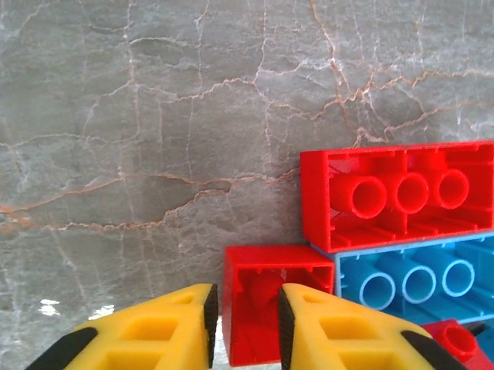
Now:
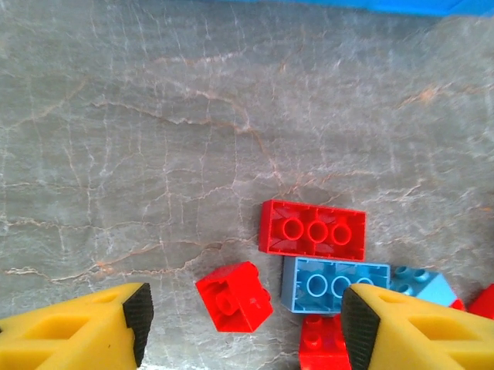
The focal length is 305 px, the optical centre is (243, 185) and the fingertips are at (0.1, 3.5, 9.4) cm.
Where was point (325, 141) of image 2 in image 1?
[426, 8]
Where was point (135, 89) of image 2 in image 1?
out of view
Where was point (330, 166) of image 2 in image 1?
[429, 58]
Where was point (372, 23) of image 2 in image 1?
out of view
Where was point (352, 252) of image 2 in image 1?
[471, 216]
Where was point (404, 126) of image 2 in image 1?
out of view
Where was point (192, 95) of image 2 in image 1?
out of view
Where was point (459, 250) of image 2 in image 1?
out of view
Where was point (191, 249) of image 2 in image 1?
[176, 189]
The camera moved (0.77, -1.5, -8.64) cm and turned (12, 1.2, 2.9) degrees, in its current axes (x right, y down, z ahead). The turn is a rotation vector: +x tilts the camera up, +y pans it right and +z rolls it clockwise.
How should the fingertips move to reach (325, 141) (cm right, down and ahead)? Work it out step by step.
Same point in image 1: (426, 8)
Lens distortion: small
Without the rotation = (426, 8) rotated by (-12, -1.2, -2.9) degrees = (394, 79)
Shift in x = 394 - 325 = 69 px
Pixels from centre = 394 - 243 = 151 px
Depth = (focal length · move right - pixels from centre · move ahead) / shift = (305 · 0.77 - 151 · (-8.64)) / 69 = (234.85 - (-1304.64)) / 69 = 1539.49 / 69 = 22.3 cm
Right of the camera = (x - centre x) · depth / focal length = (325 - 243) · 22.3 / 305 = 6.0 cm
Down from the camera = (y - centre y) · depth / focal length = (141 - 185) · 22.3 / 305 = -3.2 cm
Offset = (right, down, depth) - fingertips = (6.0, -3.2, 22.3) - (0.1, 3.5, 9.4) = (5.9, -6.7, 12.9) cm
If I closed now, would that point be between the fingertips? no
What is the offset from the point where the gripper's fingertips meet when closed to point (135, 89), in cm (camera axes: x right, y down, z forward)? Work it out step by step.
Same point in image 1: out of view, so can't triangulate
Depth by eye ≈ 19.3 cm
Right of the camera = (x - centre x) · depth / focal length = (135 - 243) · 19.3 / 305 = -6.8 cm
Down from the camera = (y - centre y) · depth / focal length = (89 - 185) · 19.3 / 305 = -6.1 cm
Offset = (right, down, depth) - fingertips = (-6.8, -6.1, 19.3) - (0.1, 3.5, 9.4) = (-6.9, -9.6, 9.9) cm
If I closed now, would that point be between the fingertips? no
